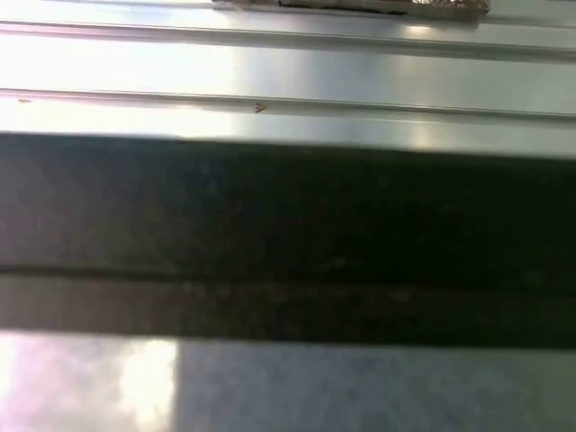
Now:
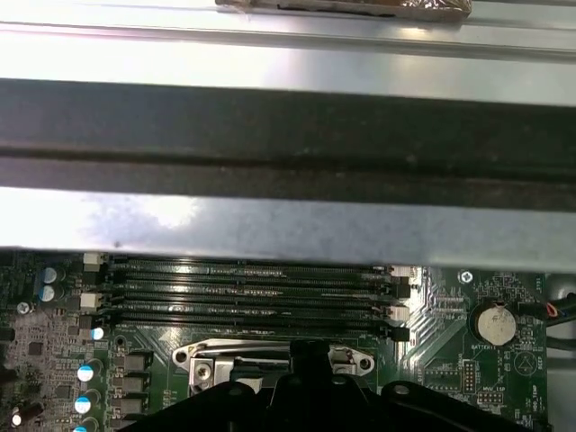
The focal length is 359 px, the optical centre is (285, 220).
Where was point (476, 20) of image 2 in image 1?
[495, 18]
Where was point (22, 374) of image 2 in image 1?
out of view
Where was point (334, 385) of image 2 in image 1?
out of view
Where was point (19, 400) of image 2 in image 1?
out of view
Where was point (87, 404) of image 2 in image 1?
out of view
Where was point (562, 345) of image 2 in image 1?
out of view
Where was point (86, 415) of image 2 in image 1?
out of view
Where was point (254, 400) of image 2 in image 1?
on the gripper
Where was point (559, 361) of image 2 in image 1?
out of view
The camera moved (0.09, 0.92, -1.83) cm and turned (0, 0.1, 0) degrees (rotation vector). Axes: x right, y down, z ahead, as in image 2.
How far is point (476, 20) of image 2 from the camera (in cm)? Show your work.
Same point in image 1: (495, 18)
Lens distortion: small
With the camera's turn undone = (495, 18) rotated by (0, -0.1, 0) degrees = (494, 18)
Parallax in x = 494 - 476 = 18 px
Pixels from centre = 494 - 285 = 209 px
Depth = (focal length * move right - pixels from centre * move ahead) / parallax = (359 * 0.09 - 209 * (-1.83)) / 18 = (32.31 - (-382.47)) / 18 = 414.78 / 18 = 23.0 cm
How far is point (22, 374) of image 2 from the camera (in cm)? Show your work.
Same point in image 1: out of view, so can't triangulate
Estimated depth ~ 17.9 cm
